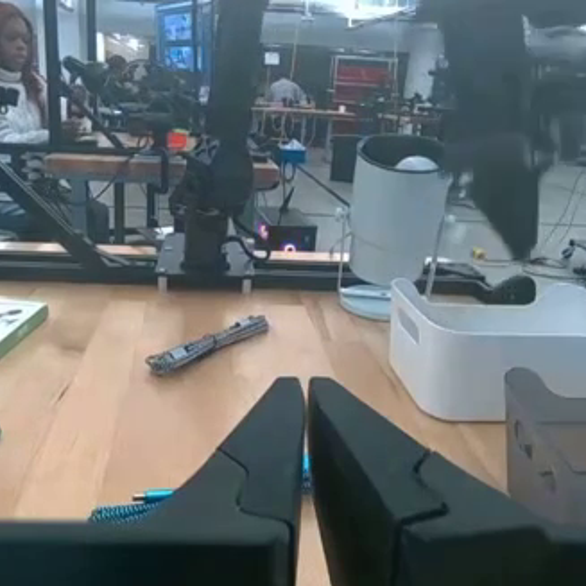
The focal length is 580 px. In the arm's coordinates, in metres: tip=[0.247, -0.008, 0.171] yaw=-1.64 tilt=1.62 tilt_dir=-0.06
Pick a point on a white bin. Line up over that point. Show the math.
White bin: pixel (572, 337)
Spot straight below the gripper: below the image
Gap right in the image ≈ 0.252 m
Gap up in the image ≈ 0.333 m
Image right, in the arm's axes = (cos(yaw), sin(yaw)) = (cos(-1.64), sin(-1.64)) = (-0.069, -0.998)
Image up, in the arm's axes = (-sin(yaw), cos(yaw)) = (0.998, -0.069)
Move = gap right × image right + gap up × image up = 0.252 × (-0.069, -0.998) + 0.333 × (0.998, -0.069) = (0.315, -0.274) m
Goal = tip + move = (0.247, -0.008) + (0.315, -0.274) = (0.562, -0.282) m
Length of the move = √(0.315² + (-0.274)²) = 0.417 m
Already lined up (within 0.02 m)? 0.417 ≥ 0.02, so no
